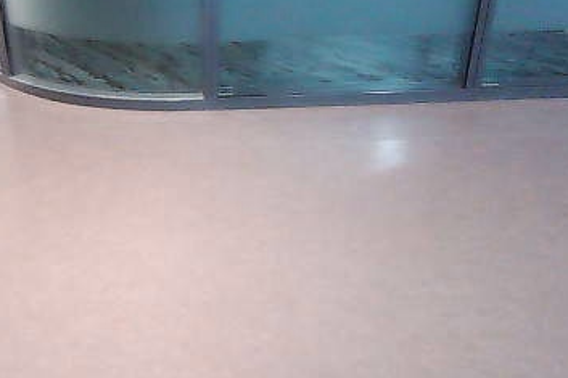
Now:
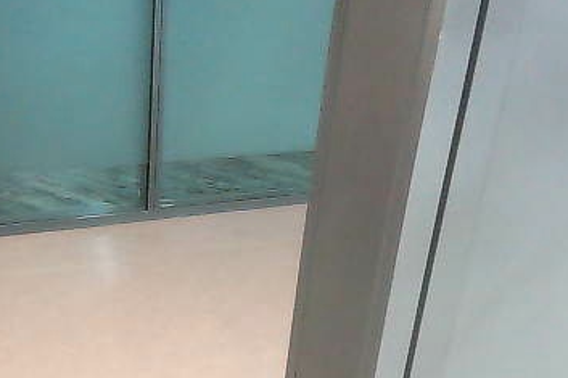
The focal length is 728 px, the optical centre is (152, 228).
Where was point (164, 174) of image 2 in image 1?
[490, 54]
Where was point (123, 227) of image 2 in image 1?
[429, 106]
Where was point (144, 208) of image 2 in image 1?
[460, 86]
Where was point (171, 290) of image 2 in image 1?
[486, 178]
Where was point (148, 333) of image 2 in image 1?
[455, 218]
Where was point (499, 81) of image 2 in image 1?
out of view
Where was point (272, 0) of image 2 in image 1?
out of view
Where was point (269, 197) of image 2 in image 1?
out of view
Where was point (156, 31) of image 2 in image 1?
out of view
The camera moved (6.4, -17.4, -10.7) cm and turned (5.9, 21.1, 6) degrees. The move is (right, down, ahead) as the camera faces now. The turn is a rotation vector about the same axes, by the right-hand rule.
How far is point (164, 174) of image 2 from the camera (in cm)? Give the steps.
Same point in image 1: (490, 54)
Lens distortion: small
With the camera's turn undone = (490, 54) rotated by (-5.9, -21.1, -6) degrees = (184, 126)
Parallax in y = 126 − 174 = -48 px
Pixels from centre = 126 − 228 = -102 px
Depth = (focal length × move down − pixels from centre × move ahead) / parallax = (728 × (-17.4) − (-102) × (-10.7)) / (-48) = (-12667.2 − 1091.4) / (-48) = -13758.6 / (-48) = 286.6 cm
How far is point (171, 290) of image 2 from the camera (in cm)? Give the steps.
Same point in image 1: (486, 178)
Lens distortion: small
With the camera's turn undone = (486, 178) rotated by (-5.9, -21.1, -6) degrees = (194, 237)
Parallax in y = 237 − 290 = -53 px
Pixels from centre = 237 − 228 = 9 px
Depth = (focal length × move down − pixels from centre × move ahead) / parallax = (728 × (-17.4) − 9 × (-10.7)) / (-53) = (-12667.2 − (-96.3)) / (-53) = -12570.9 / (-53) = 237.2 cm
